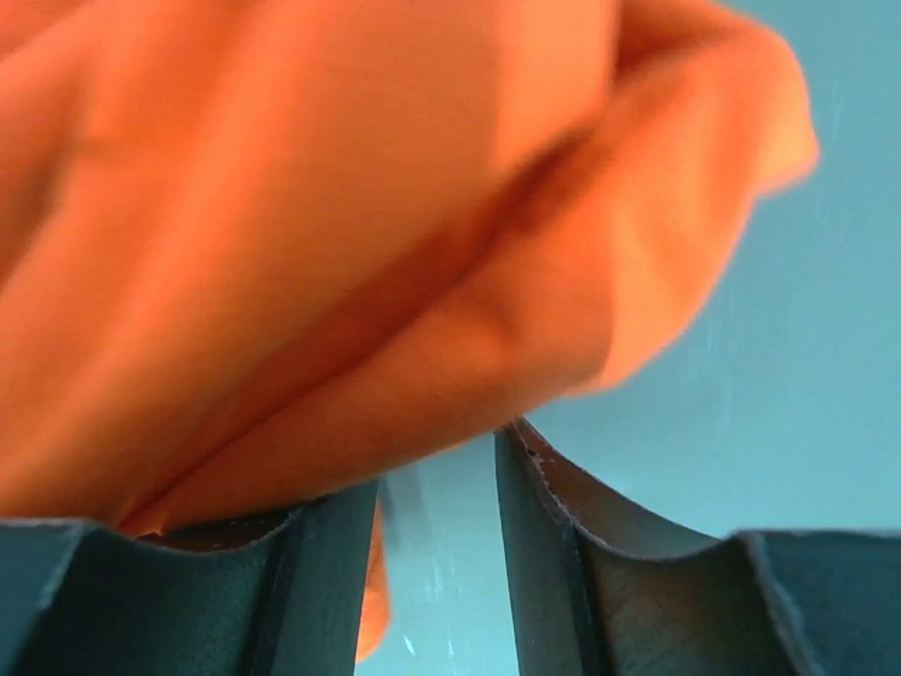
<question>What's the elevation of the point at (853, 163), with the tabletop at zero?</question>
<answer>Its height is 0 millimetres.</answer>
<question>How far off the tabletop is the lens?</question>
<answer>The camera is at 131 millimetres.</answer>
